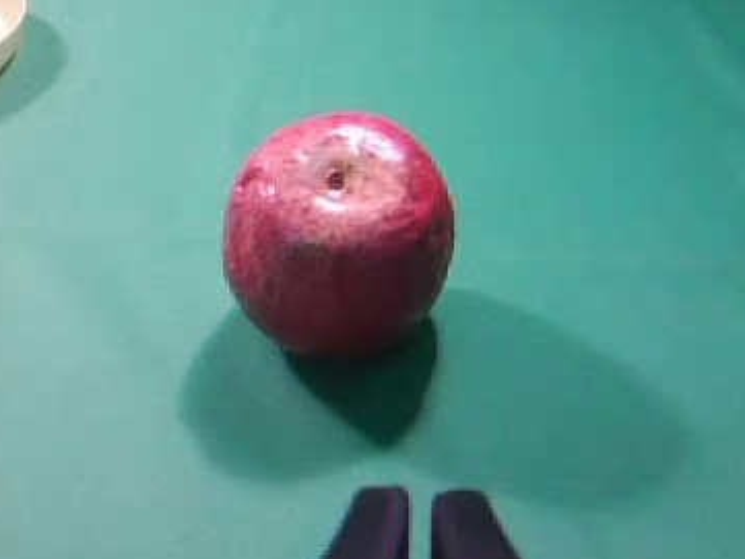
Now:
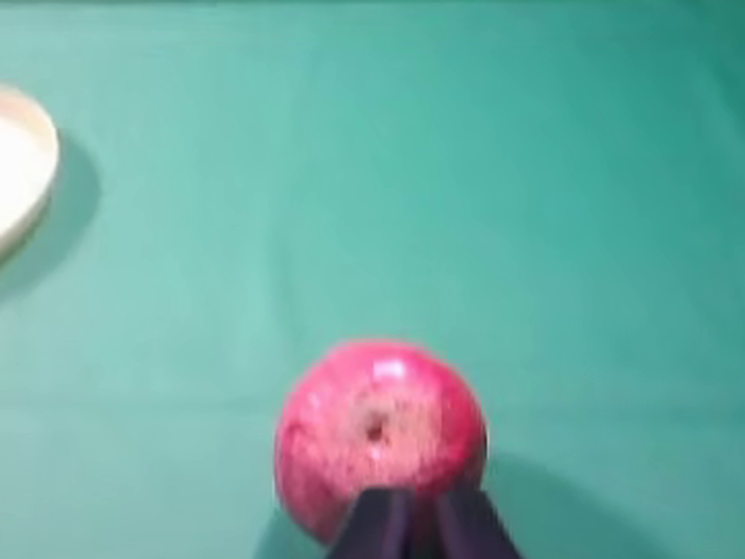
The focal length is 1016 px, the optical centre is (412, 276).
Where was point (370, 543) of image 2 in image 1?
on the gripper
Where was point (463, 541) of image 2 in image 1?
on the gripper
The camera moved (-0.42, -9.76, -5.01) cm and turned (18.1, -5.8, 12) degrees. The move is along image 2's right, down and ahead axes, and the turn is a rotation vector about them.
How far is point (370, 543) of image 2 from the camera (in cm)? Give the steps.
In image 1: it moves with the camera, so can't triangulate
Depth by eye ≈ 10.0 cm
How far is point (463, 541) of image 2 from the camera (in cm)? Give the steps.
In image 1: it moves with the camera, so can't triangulate
Depth by eye ≈ 10.1 cm
